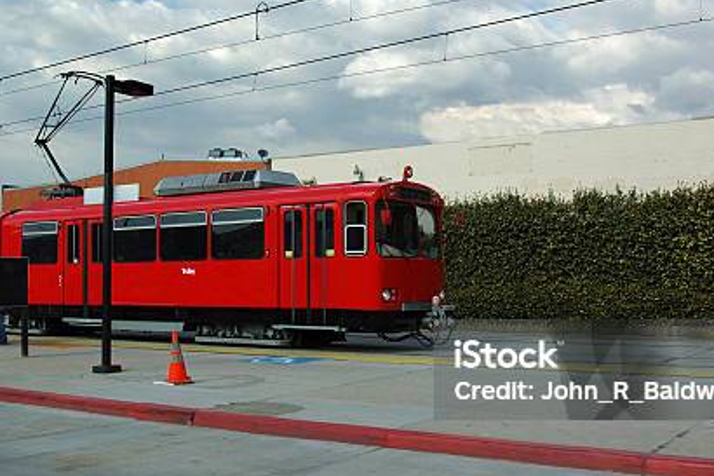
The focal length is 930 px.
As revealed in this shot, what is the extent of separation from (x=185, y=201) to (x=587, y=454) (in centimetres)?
1471

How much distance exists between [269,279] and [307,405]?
28.0 ft

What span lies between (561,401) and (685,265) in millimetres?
16014

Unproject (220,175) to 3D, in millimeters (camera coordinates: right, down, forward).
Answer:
(-3114, -1427, 21245)

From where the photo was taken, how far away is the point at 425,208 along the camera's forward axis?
63.1 feet

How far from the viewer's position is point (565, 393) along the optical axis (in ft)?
39.6

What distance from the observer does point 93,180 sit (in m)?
62.7

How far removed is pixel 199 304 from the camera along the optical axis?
20.7 meters

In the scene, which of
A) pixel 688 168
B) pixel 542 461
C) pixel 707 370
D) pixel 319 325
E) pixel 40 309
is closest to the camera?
pixel 542 461

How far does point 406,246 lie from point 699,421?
9.31 meters

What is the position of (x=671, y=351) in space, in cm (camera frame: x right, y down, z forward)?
(641, 231, 1917)

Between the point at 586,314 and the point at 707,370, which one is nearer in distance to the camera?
the point at 707,370

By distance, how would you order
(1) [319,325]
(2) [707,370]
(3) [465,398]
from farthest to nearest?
(1) [319,325] > (2) [707,370] > (3) [465,398]

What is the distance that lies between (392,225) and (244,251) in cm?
352

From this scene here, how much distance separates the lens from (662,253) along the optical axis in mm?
26303

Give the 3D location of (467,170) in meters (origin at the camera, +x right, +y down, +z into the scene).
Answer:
(4.65, -2.86, 39.46)

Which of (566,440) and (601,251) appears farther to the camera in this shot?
(601,251)

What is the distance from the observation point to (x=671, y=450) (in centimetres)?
808

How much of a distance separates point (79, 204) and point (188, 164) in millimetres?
36727

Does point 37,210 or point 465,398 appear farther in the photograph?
point 37,210

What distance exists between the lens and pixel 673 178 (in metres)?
34.1

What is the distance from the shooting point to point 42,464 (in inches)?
327

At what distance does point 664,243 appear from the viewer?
86.3 ft
